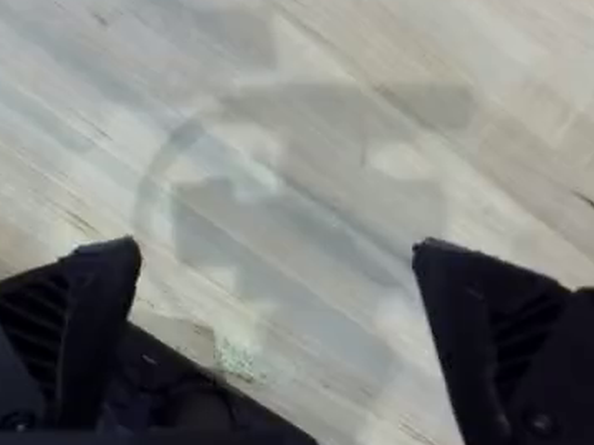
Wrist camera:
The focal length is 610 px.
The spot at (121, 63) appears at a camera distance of 40.3 cm.
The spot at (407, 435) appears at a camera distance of 49.3 cm.
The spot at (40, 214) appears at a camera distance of 42.2 cm.
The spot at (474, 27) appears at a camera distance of 42.0 cm.
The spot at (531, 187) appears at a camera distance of 45.2 cm.
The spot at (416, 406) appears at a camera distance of 48.7 cm.
